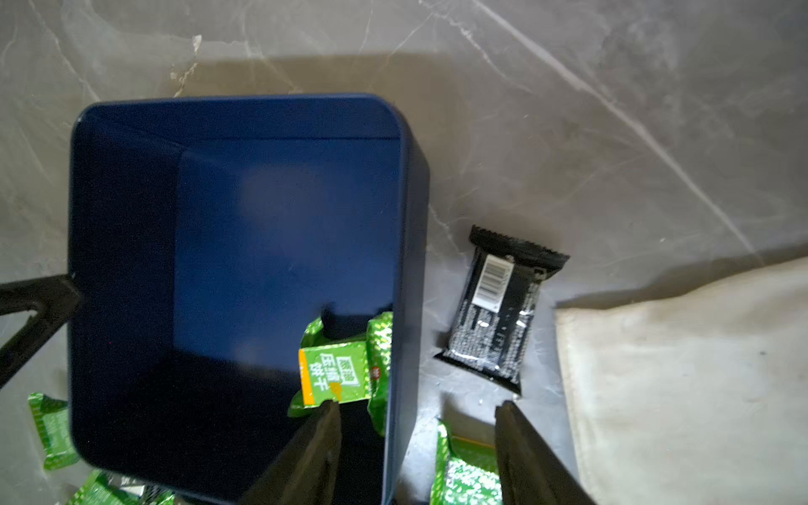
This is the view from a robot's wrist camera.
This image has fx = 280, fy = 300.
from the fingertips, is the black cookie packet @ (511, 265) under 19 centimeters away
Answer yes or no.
yes
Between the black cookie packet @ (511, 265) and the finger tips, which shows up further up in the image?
the black cookie packet @ (511, 265)
